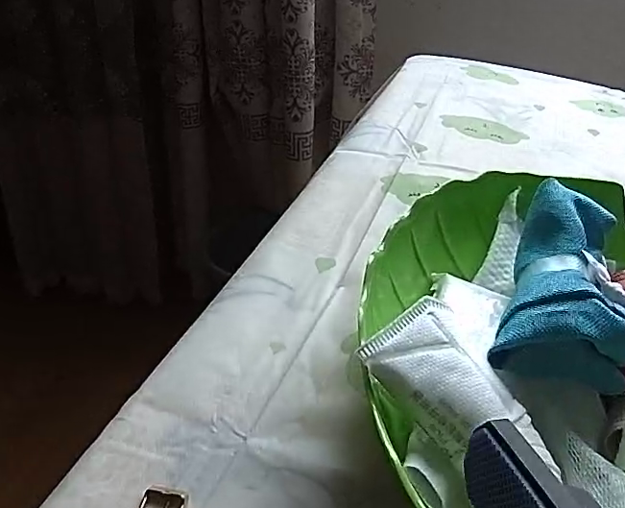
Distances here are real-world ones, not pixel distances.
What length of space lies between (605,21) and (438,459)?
90.3 centimetres

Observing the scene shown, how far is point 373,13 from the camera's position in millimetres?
907

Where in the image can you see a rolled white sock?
[435, 374]

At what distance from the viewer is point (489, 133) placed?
44.7 cm

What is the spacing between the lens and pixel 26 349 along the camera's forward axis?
3.815 ft

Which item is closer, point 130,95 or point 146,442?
point 146,442

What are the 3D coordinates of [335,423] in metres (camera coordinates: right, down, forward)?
(0.010, 0.067, 0.228)

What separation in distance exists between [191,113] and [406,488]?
3.117 feet

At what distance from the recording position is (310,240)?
330mm

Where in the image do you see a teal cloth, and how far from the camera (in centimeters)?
[560, 288], 20.1 centimeters

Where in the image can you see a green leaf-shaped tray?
(387, 269)

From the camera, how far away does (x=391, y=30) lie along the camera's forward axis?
3.169ft

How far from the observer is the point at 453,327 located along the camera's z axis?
199 millimetres

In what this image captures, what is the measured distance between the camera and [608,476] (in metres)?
0.17

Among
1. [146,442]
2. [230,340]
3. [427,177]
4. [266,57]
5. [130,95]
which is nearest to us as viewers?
[146,442]

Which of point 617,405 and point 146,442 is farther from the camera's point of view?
point 146,442

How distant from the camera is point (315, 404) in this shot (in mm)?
236

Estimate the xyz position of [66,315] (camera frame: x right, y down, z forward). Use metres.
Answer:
(-0.550, 0.141, 1.250)

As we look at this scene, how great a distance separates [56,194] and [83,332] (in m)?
0.31

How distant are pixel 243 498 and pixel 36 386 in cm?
104.7
